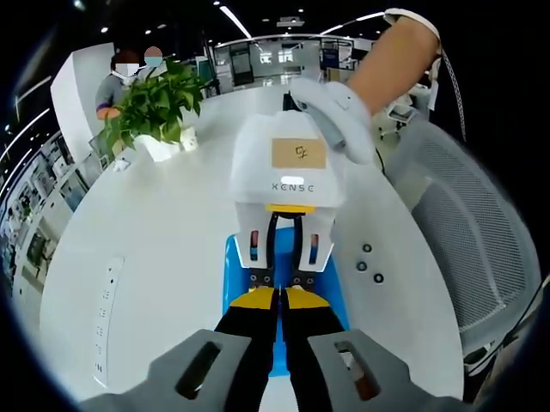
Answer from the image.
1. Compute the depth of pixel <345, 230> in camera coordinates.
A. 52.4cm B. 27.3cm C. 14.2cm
B
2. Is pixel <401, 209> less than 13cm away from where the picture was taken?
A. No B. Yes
A
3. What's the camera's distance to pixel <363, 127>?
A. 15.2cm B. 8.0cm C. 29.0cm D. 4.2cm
B
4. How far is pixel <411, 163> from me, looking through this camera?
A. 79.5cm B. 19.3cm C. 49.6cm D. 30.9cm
D
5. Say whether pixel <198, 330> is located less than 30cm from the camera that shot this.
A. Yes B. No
A
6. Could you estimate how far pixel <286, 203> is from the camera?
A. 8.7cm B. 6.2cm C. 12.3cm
A
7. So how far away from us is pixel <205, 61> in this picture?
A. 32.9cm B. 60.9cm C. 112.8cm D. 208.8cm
C
